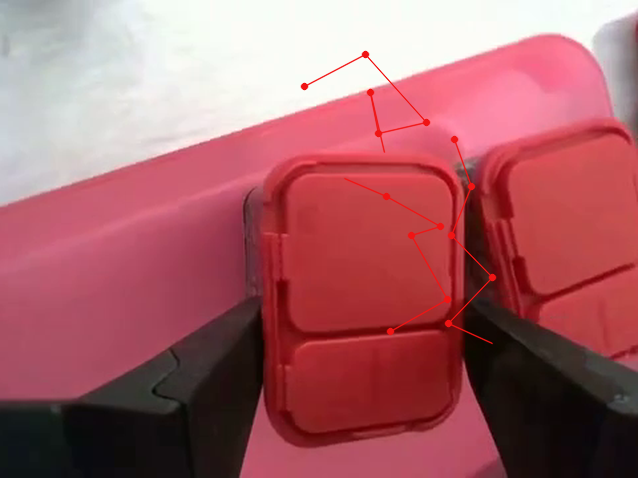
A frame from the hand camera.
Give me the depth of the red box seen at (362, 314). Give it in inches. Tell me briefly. Approximately 4.0 inches.
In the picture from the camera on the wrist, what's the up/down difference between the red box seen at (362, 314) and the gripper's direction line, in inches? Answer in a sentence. Moving 0.2 inches up aligns it.
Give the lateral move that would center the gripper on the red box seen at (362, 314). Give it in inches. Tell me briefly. 0.1 inches left, approximately.
